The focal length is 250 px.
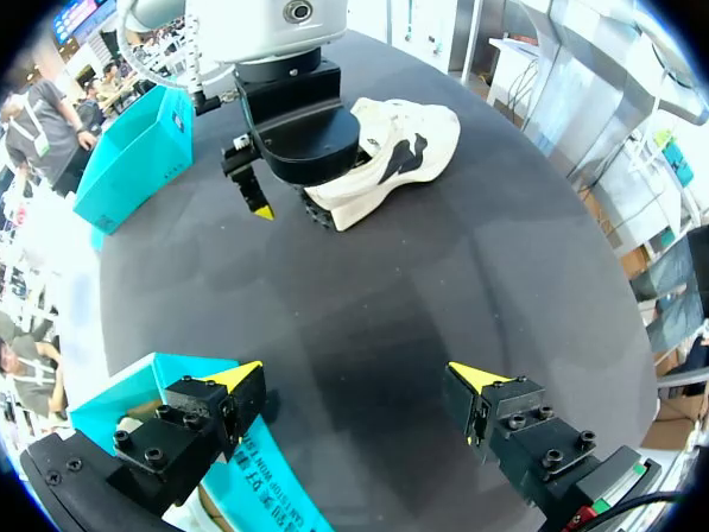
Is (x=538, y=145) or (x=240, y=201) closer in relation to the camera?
(x=240, y=201)

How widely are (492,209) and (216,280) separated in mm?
415

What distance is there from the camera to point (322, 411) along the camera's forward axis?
0.25 meters

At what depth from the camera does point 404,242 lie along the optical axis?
31.9cm

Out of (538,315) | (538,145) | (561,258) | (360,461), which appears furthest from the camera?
(538,145)

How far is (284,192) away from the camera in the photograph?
14.31 inches

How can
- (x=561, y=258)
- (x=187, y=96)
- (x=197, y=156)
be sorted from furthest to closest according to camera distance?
(x=187, y=96) > (x=197, y=156) > (x=561, y=258)

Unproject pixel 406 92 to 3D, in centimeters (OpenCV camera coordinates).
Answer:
(11.3, -38.1, 44.6)

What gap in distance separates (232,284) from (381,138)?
0.27 meters

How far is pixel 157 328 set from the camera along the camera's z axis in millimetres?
301

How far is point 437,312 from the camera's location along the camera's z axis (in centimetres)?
28.4

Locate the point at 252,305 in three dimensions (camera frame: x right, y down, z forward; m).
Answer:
(-0.132, 0.051, 0.304)

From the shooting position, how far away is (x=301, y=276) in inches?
12.34

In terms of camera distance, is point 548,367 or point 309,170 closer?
point 309,170

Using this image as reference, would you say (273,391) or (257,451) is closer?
(257,451)

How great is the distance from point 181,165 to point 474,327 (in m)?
0.59

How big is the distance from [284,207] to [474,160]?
31.8 centimetres

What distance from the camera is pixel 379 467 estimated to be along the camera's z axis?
22.3cm

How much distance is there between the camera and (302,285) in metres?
0.31

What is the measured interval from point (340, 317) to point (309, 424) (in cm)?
13.6

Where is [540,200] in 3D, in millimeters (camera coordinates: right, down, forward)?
(315, -114, 330)

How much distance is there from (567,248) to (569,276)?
47mm

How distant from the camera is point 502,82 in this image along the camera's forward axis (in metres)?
0.84
